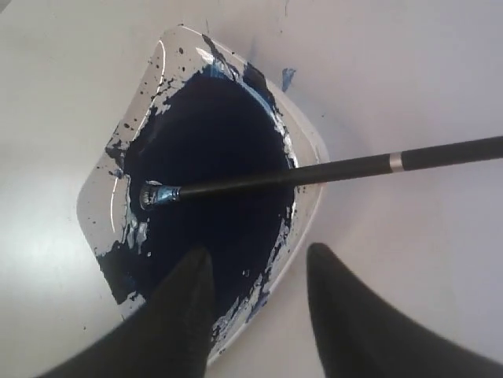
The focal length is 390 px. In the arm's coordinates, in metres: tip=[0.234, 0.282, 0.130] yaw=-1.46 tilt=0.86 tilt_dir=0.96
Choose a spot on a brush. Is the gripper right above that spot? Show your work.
Brush: pixel (156, 194)
Going straight down, the gripper lands at: (402, 264)
Error right in the picture ≈ -0.219 m
Error up in the picture ≈ 0.050 m
Picture right, in the arm's axes = (cos(yaw), sin(yaw)) = (cos(-1.46), sin(-1.46)) = (0.111, -0.994)
Picture up, in the arm's axes = (-sin(yaw), cos(yaw)) = (0.994, 0.111)
Move = error right * picture right + error up * picture up = -0.219 * (0.111, -0.994) + 0.050 * (0.994, 0.111) = (0.025, 0.223) m
New position = tip + move = (0.234, 0.282) + (0.025, 0.223) = (0.259, 0.505) m
Length of the move = sqrt(0.025^2 + 0.223^2) = 0.224 m
Lined up (within 0.02 m)? 0.224 >= 0.02, so no
